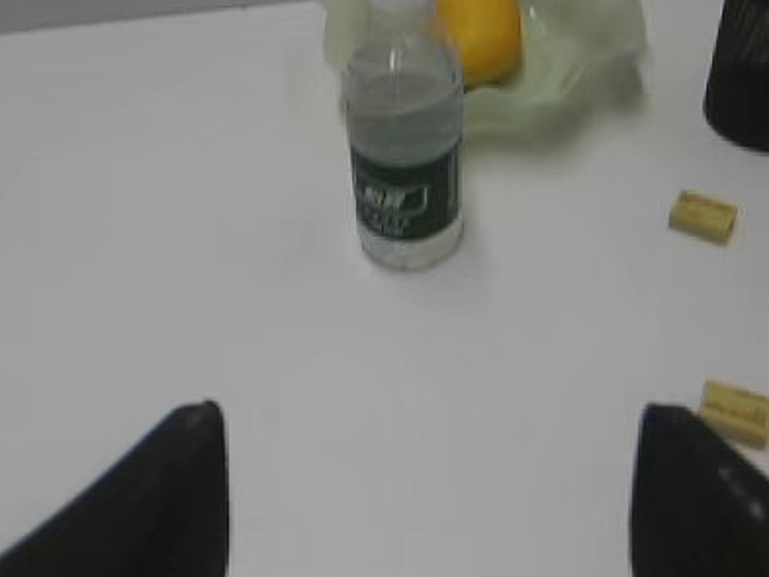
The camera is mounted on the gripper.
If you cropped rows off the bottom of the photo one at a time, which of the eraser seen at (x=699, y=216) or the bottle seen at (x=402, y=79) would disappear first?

the eraser

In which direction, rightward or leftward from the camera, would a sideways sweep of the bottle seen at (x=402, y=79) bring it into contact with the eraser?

rightward

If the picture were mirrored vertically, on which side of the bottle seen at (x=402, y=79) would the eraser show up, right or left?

right

